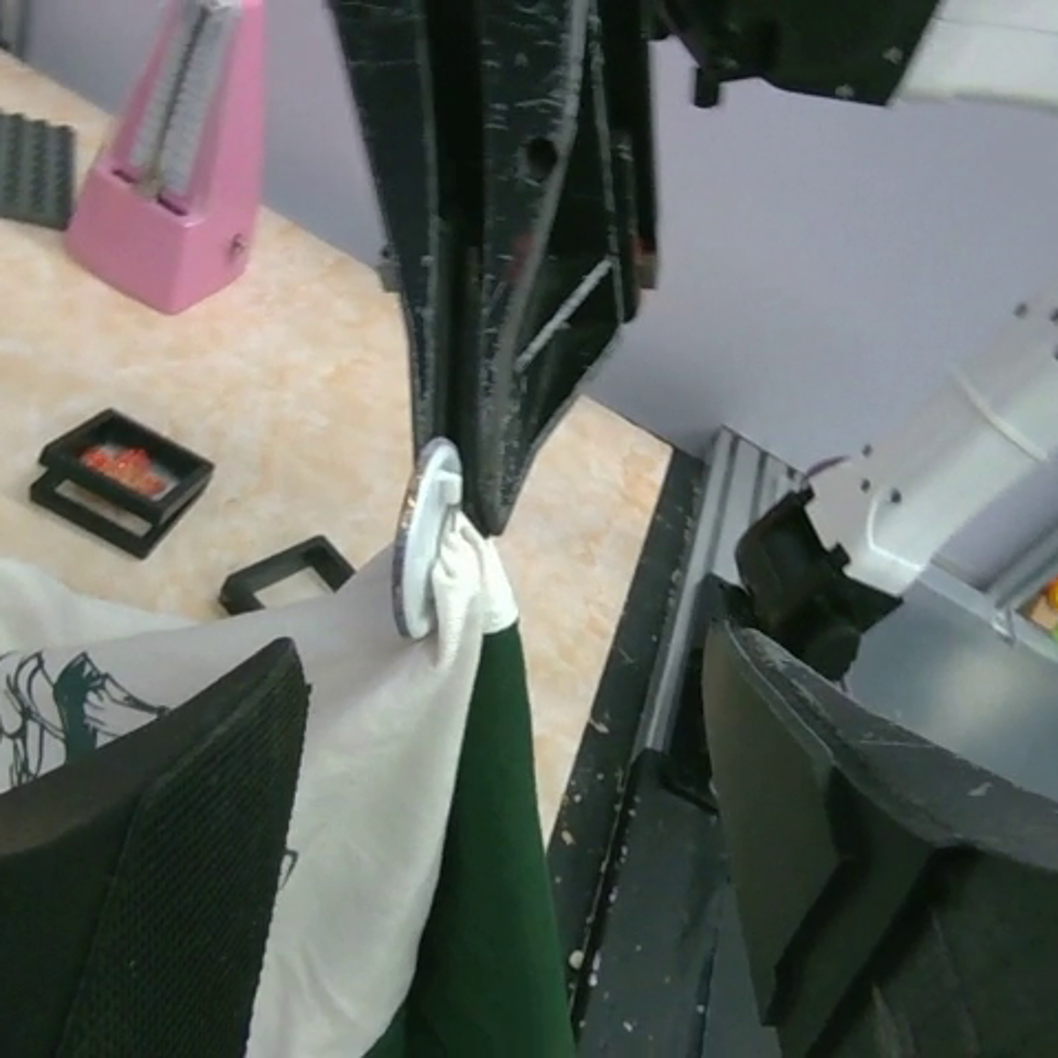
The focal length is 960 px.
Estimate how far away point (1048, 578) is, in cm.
85.3
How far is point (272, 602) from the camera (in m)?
0.526
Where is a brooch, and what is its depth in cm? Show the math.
Location: (422, 541)
Endpoints: (403, 634), (447, 440)
Apparent size = sqrt((447 - 403)^2 + (634 - 440)^2) = 199 px
Actual size: about 4.2 cm
Distance = focal length * actual size / apparent size = 960 * 4.2 / 199 = 20.3 cm
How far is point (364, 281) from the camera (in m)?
0.790
